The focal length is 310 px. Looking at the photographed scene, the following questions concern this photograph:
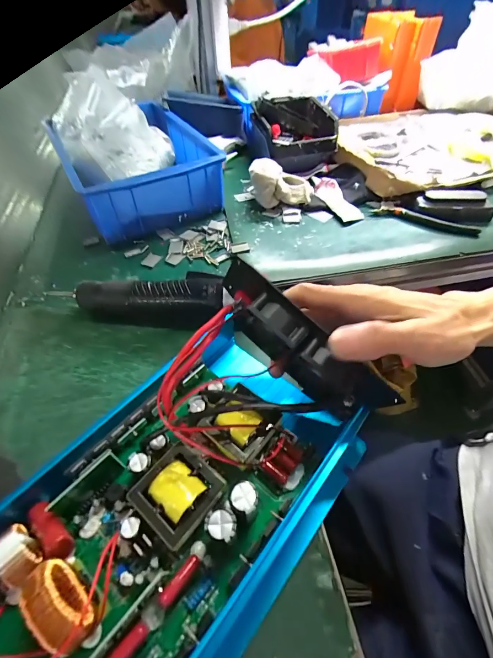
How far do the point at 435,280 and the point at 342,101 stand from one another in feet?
1.299

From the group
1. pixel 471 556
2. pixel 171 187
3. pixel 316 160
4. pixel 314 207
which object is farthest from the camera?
pixel 316 160

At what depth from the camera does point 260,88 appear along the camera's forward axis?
22.13 inches

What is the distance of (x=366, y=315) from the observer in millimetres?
211

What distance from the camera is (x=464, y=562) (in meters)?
0.311

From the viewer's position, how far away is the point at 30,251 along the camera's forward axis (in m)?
0.529

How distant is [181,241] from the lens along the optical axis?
43.0 centimetres

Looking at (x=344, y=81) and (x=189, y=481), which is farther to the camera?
(x=344, y=81)

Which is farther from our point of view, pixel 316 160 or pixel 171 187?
pixel 316 160

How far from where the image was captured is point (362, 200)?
477mm

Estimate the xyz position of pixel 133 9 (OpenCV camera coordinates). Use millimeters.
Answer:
(-452, -1281, 1253)

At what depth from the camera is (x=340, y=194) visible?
1.586 feet

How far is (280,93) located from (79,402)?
22.90 inches

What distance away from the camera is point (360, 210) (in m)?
0.470

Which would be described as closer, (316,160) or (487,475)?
(487,475)

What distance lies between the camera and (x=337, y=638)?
0.189m

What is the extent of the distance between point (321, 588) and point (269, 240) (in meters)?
0.365

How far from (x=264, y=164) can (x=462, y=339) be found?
0.368 meters

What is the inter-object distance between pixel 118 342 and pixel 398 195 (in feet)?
1.452

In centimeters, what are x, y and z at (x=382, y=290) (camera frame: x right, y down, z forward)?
(9.1, -2.6, 21.0)

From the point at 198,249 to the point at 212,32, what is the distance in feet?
1.462

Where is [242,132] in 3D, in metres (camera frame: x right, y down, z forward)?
(-0.007, -0.371, 0.591)

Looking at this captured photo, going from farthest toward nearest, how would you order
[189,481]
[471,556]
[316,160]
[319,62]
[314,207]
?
[319,62], [316,160], [314,207], [471,556], [189,481]
